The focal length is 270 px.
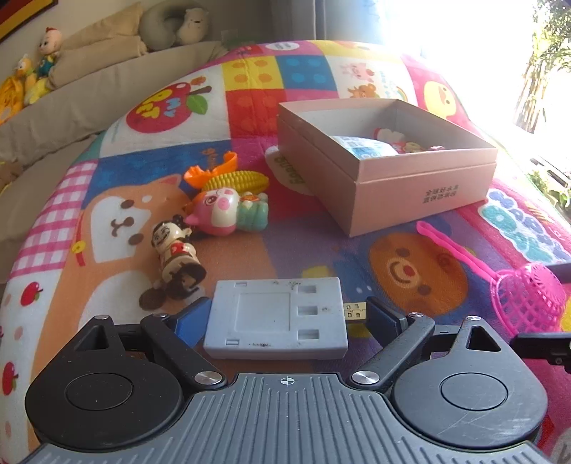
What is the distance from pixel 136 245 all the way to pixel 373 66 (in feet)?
1.75

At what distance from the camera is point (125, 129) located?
0.32 metres

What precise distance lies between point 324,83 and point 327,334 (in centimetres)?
43.8

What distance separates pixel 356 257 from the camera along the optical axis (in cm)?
19.7

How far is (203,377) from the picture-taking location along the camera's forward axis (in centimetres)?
6.1

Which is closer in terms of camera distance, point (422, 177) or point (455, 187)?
point (422, 177)

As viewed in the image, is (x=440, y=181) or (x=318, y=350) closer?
(x=318, y=350)

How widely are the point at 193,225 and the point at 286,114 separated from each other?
0.576 feet

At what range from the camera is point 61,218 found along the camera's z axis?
22.7 cm

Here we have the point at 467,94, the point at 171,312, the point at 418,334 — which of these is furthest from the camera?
the point at 467,94

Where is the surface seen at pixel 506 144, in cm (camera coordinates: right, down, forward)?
(59.6, -24.9, 50.4)

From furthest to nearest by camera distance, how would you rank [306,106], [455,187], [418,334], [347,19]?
[347,19], [306,106], [455,187], [418,334]

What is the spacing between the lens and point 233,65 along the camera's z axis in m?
0.40

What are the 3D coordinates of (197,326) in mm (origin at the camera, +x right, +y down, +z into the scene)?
(-42, 43, 116)

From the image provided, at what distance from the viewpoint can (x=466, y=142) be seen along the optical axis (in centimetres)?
25.6

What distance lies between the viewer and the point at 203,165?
0.32 meters

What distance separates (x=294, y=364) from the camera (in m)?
0.13

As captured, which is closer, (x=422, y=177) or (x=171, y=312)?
(x=171, y=312)

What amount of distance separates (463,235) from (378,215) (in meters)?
0.09

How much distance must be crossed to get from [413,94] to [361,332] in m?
0.54

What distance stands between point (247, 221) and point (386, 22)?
1569 mm

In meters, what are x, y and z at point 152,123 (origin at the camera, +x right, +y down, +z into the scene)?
(-0.198, -0.167, 0.335)

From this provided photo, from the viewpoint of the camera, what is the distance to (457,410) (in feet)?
0.13
